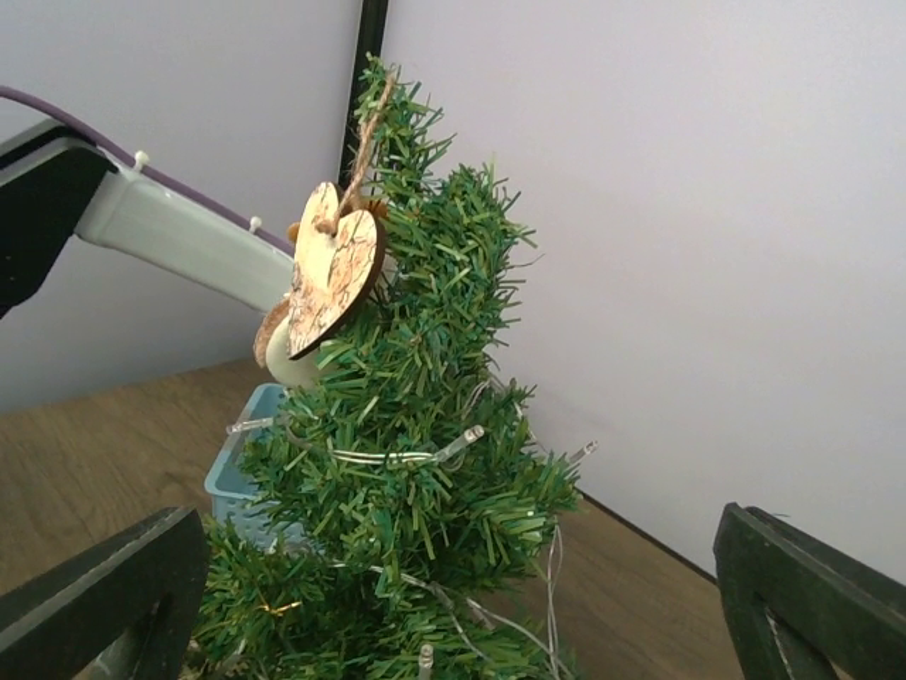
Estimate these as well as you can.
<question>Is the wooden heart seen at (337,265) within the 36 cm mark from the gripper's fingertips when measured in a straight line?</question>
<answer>yes</answer>
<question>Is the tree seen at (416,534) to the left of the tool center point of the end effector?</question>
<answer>yes</answer>
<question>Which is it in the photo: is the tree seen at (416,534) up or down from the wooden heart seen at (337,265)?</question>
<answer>down</answer>
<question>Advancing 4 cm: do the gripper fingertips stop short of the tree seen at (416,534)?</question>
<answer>yes</answer>
